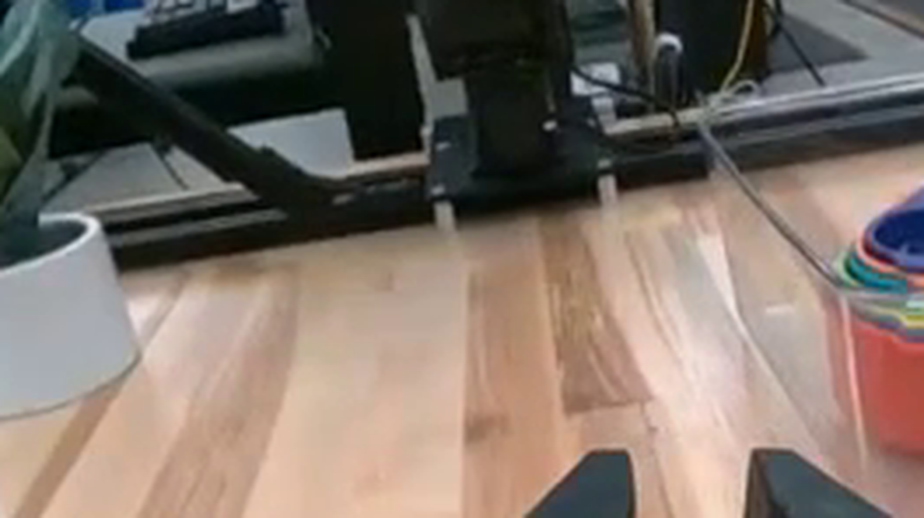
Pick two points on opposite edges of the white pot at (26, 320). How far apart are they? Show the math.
True span ~ 7.6 cm
Opposite edges: (6, 259), (52, 406)
Span in pixels = sqrt((52 - 6)**2 + (406 - 259)**2) = 154 px
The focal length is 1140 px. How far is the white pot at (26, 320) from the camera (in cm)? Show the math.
Depth = focal length * true span / span in pixels = 1140 * 7.6 / 154 = 56.3 cm
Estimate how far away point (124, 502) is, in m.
0.473
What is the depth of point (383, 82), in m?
1.101
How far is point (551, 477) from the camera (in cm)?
44.4
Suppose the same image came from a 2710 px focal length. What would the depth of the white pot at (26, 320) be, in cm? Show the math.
Depth = focal length * true span / span in pixels = 2710 * 7.6 / 154 = 133.7 cm
